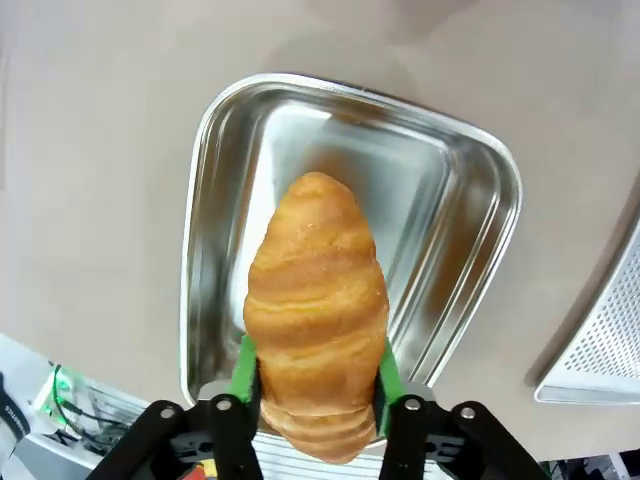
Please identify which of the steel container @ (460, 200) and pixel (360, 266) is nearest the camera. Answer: Pixel (360, 266).
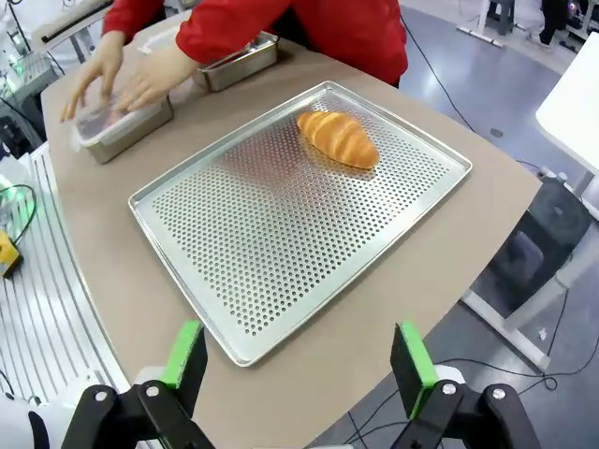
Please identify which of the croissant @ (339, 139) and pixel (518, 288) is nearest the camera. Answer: The croissant @ (339, 139).
